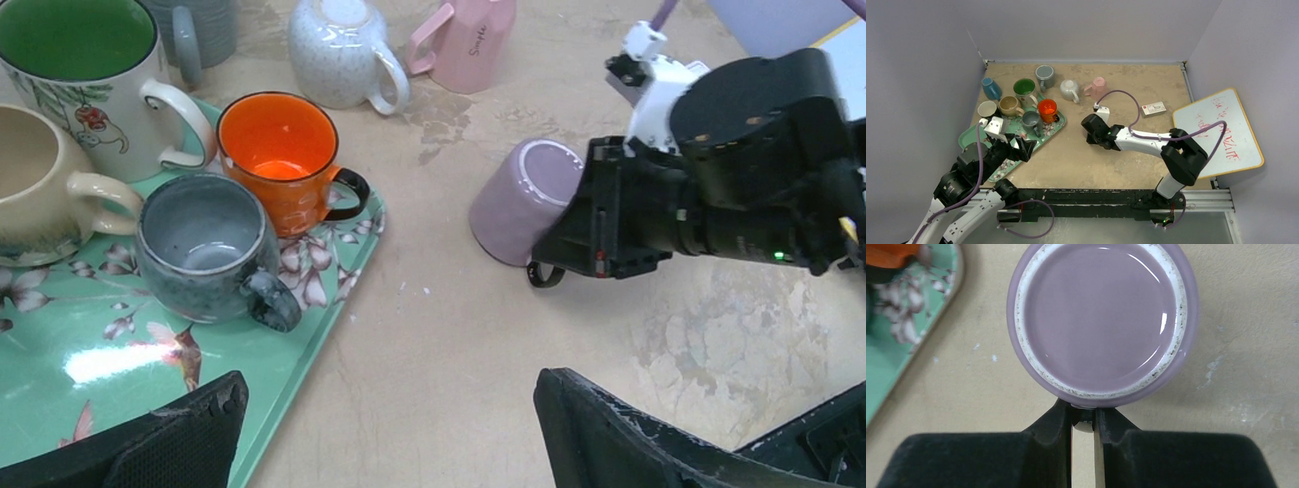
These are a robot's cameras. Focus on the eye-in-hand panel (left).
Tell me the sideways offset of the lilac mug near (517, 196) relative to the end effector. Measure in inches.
Right: 3.2 inches
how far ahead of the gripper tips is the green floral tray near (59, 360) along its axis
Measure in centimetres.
12.7 centimetres
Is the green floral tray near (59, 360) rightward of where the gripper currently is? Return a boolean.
False
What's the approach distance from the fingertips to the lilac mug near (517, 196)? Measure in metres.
0.265 metres
